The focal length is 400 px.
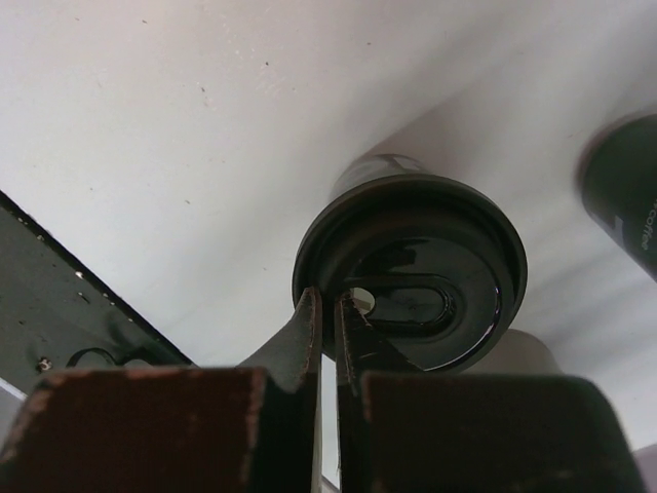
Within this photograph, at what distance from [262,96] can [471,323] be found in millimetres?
151

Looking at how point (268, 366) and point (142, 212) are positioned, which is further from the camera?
point (142, 212)

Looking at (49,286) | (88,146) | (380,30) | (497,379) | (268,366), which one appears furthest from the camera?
(49,286)

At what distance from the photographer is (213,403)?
32 millimetres

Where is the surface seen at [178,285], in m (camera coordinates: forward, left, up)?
(0.263, 0.102, -0.023)

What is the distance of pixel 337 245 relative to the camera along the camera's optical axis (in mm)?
143

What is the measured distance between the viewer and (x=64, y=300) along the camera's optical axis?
0.27m

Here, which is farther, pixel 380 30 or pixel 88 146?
pixel 88 146

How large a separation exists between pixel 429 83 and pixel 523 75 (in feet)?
0.16

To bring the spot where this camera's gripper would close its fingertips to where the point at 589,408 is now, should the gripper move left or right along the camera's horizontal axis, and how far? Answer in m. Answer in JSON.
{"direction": "right", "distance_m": 0.022}

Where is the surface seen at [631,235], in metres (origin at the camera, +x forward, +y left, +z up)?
(0.181, -0.136, 0.006)

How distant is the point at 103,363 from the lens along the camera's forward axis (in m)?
0.28

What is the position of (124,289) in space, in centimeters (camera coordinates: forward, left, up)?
(26.4, 13.8, -2.6)

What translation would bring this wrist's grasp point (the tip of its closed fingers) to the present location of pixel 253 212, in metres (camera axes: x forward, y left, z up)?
(0.089, 0.046, 0.039)

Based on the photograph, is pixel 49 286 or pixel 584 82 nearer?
pixel 584 82

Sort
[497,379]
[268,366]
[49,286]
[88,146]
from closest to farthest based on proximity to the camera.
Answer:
1. [497,379]
2. [268,366]
3. [88,146]
4. [49,286]

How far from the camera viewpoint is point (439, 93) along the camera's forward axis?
0.682ft

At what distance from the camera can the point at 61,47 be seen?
0.20 m

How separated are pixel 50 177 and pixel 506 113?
25.7 cm

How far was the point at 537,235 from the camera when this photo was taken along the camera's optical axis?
0.806 ft

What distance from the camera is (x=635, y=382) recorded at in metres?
0.30

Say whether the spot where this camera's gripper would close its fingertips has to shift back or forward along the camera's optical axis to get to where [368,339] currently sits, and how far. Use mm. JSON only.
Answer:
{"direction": "back", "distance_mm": 56}

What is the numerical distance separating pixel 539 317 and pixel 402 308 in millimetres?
170

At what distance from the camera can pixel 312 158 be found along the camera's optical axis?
224 millimetres

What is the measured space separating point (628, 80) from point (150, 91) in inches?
9.74

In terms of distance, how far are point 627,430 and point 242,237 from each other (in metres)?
0.35

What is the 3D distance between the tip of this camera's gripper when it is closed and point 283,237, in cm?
10.4
